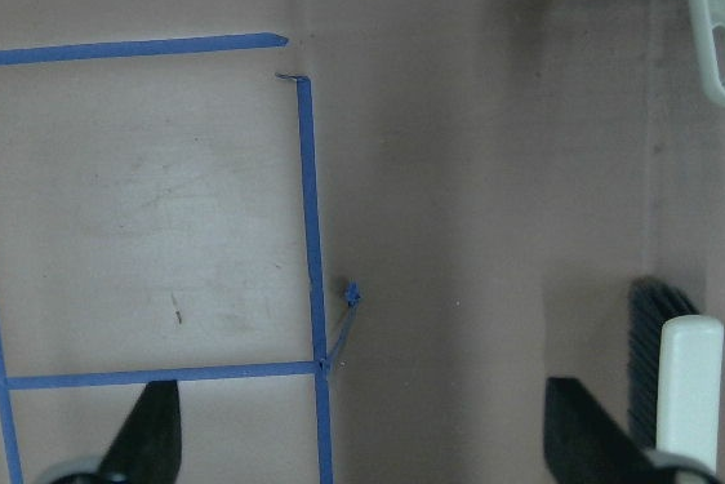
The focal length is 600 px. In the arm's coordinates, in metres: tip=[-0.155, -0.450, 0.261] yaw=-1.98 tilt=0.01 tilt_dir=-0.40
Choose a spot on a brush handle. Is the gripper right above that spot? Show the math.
Brush handle: at (692, 338)
Spot straight below the gripper: (341, 217)
Offset right in the picture ≈ 0.219 m
Offset up in the picture ≈ -0.072 m
Picture right, in the arm's axes = (cos(yaw), sin(yaw)) = (cos(-1.98), sin(-1.98)) = (-0.398, -0.917)
Picture up, in the arm's axes = (-sin(yaw), cos(yaw)) = (0.917, -0.398)
Move = offset right × picture right + offset up × picture up = 0.219 × (-0.398, -0.917) + (-0.072) × (0.917, -0.398) = (-0.153, -0.172) m
Target = tip + move = (-0.155, -0.450) + (-0.153, -0.172) = (-0.308, -0.622) m
Distance to move = √((-0.153)² + (-0.172)²) = 0.230 m
Lined up (within 0.02 m)? 0.230 ≥ 0.02, so no
